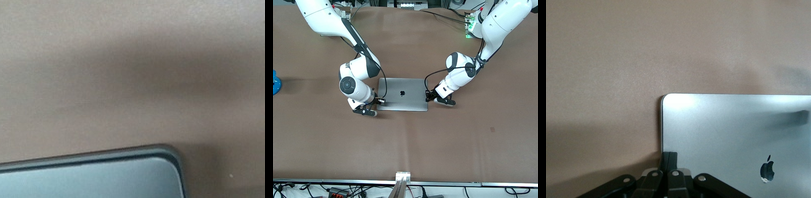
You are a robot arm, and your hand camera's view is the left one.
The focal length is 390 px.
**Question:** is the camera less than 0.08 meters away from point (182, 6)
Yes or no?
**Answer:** No

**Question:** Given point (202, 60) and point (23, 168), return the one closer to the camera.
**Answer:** Point (202, 60)

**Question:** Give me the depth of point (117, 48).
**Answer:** 0.177 meters

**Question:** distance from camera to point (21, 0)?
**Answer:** 0.183 meters

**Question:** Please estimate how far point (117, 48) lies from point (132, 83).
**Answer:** 0.018 meters

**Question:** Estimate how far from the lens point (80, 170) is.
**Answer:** 0.185 meters

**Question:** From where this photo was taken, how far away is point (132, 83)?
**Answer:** 0.179 meters

